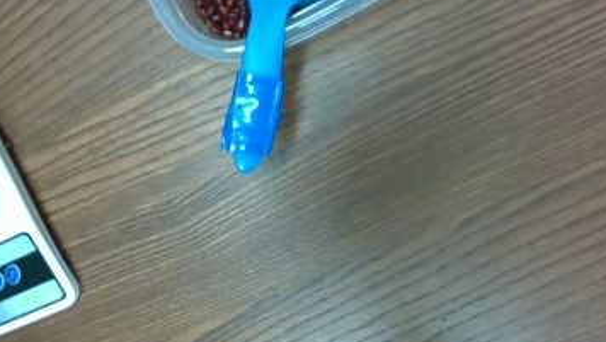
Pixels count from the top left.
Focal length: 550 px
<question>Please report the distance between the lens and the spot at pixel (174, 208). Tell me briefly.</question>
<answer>The camera is 372 millimeters from the spot at pixel (174, 208).</answer>
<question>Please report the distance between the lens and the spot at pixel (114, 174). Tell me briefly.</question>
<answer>The camera is 369 millimeters from the spot at pixel (114, 174).</answer>
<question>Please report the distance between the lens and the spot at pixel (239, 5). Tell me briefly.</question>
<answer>The camera is 312 millimeters from the spot at pixel (239, 5).</answer>
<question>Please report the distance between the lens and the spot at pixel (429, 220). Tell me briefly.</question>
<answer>The camera is 368 millimeters from the spot at pixel (429, 220).</answer>
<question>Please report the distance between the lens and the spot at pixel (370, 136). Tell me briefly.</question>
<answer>The camera is 362 millimeters from the spot at pixel (370, 136).</answer>
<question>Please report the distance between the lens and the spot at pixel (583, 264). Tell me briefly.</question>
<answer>The camera is 369 millimeters from the spot at pixel (583, 264).</answer>
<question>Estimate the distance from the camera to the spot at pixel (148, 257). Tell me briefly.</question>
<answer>I'd say 378 millimeters.</answer>
